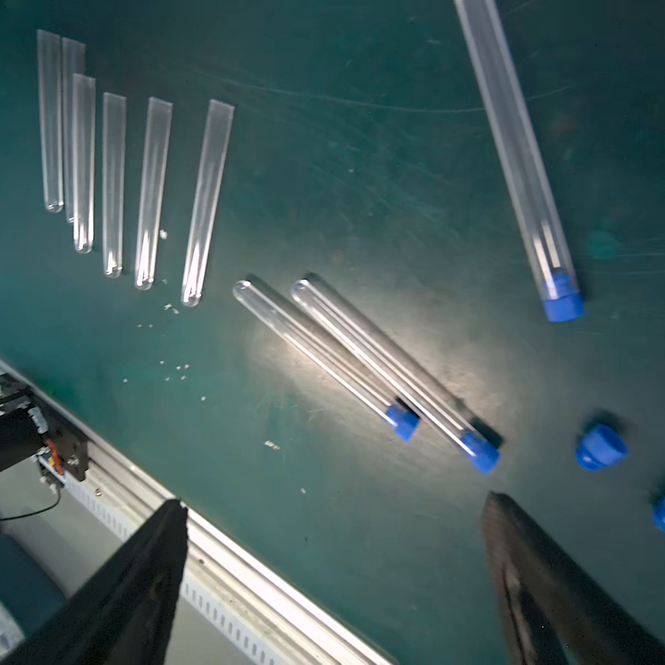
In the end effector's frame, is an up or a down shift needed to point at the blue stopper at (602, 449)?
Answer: Down.
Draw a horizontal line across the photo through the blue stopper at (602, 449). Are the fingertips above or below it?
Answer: Below.
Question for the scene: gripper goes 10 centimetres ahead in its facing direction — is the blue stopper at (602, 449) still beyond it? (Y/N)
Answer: N.
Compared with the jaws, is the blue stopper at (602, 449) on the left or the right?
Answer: Right.
